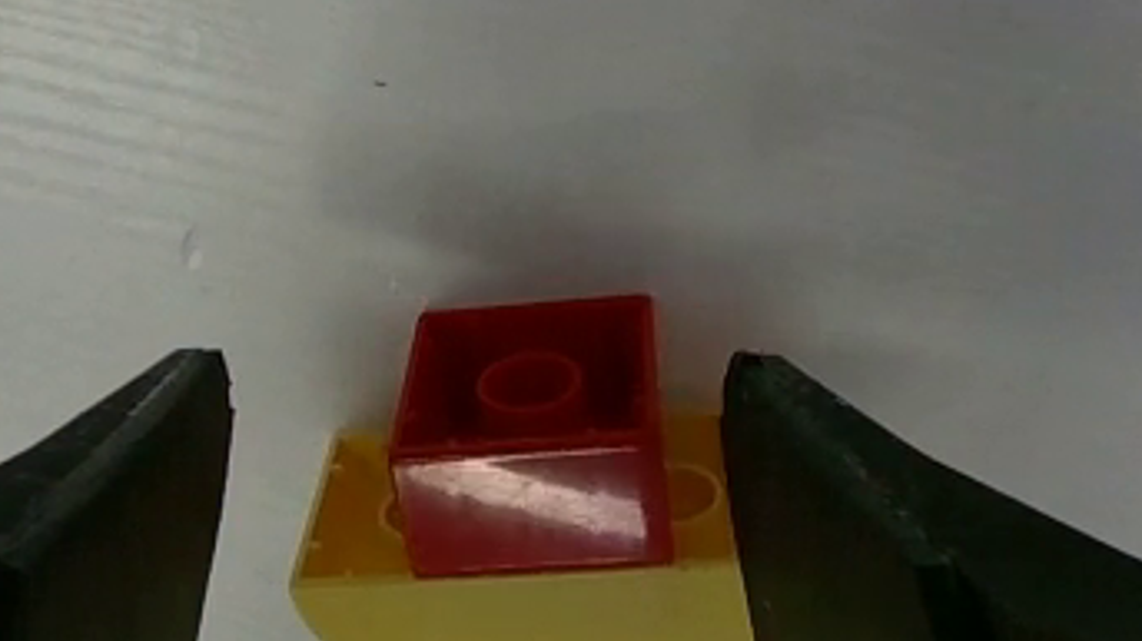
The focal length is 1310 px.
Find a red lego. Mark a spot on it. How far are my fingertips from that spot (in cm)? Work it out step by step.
Where the fingertips would meet: pixel (470, 380), depth ≈ 14.9 cm
Red lego: pixel (529, 433), depth ≈ 15.2 cm
Forward = object depth - fingertip depth = 15.2 - 14.9 = 0.3 cm
Right of the fingertips ≈ 0.7 cm
Down from the fingertips ≈ 0.7 cm
Distance = √(forward² + right² + down²) = √(0.3² + 0.7² + 0.7²) = 1.0 cm
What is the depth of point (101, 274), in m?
0.180
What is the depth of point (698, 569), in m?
0.153
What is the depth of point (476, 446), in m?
0.149
